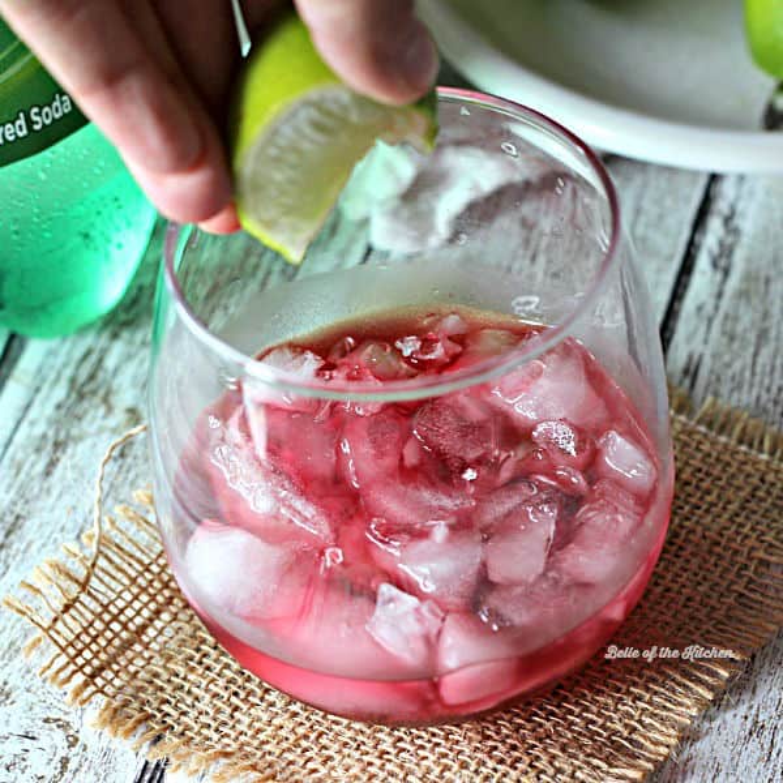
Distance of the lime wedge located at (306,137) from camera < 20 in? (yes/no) yes
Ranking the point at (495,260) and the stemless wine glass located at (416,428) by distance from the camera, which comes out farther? the point at (495,260)
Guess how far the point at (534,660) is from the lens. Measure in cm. around 32.4 cm
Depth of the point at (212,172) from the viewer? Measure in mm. around 302 mm
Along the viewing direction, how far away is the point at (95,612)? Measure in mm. around 378 mm
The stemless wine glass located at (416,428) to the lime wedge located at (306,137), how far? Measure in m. around 0.062 m
